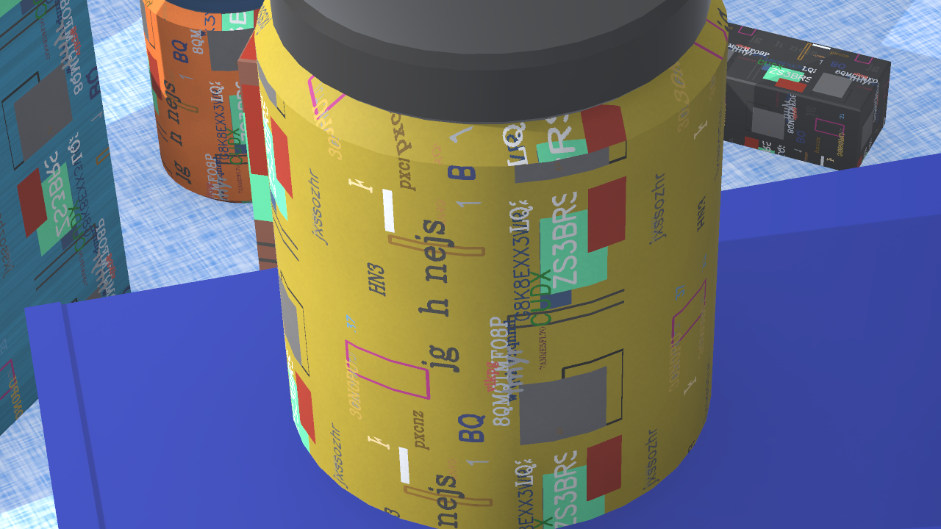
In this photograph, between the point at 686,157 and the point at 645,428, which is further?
the point at 645,428

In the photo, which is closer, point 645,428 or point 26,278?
point 645,428

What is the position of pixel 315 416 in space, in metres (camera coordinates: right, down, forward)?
(-0.031, 0.031, 0.493)

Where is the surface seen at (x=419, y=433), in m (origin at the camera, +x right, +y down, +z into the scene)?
(-0.010, 0.033, 0.472)

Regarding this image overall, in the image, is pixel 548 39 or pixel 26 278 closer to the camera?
pixel 548 39

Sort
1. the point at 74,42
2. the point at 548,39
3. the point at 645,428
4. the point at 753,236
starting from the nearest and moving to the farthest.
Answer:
the point at 548,39, the point at 645,428, the point at 753,236, the point at 74,42

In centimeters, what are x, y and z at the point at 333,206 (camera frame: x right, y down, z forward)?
(-2.5, -1.1, 44.7)

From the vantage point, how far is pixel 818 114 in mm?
1076

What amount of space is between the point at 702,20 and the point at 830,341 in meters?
0.116

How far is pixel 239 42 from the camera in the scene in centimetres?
102.2

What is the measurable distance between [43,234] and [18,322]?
1.44 inches

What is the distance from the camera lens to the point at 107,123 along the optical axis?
1.133 metres

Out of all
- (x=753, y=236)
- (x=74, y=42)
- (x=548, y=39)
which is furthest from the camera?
(x=74, y=42)

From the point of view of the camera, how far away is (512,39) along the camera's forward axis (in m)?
0.422

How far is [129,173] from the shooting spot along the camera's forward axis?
1.103 meters

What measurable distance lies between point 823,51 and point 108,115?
33.0 cm

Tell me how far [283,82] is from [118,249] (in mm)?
572

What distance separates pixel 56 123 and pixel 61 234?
0.050 meters

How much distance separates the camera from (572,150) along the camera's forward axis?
1.409ft

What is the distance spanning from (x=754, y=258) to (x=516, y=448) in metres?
0.111

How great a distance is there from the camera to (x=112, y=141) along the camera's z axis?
1122 mm

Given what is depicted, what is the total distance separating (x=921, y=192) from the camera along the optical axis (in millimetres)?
576

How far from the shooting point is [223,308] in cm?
55.1
